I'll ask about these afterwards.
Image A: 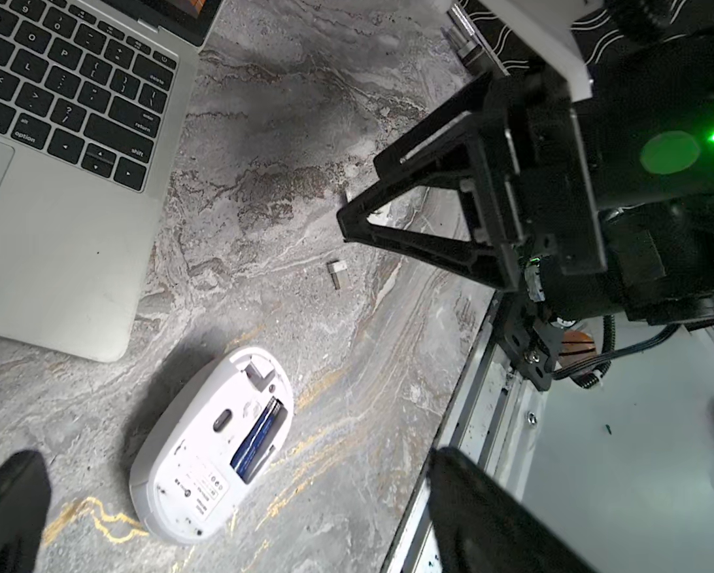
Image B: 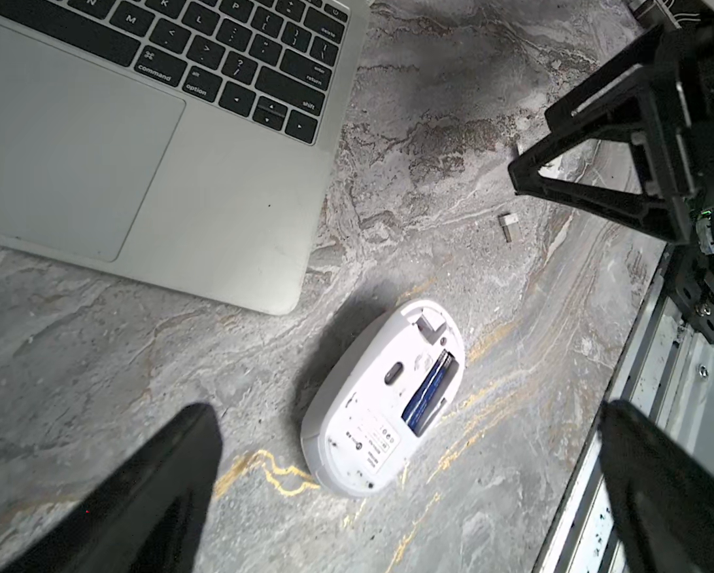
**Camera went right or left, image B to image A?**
right

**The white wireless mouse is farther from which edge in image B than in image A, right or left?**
left

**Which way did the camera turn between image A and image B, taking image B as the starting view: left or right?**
right

